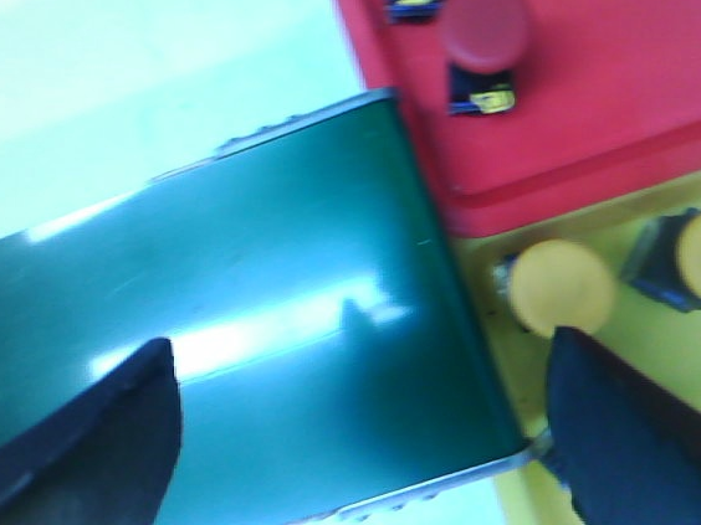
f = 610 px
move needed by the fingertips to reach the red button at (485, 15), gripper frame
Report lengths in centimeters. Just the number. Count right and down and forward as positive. +4.5, -5.9, +15.6
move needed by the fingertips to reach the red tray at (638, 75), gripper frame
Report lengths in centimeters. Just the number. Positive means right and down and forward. +13.5, -2.7, +21.6
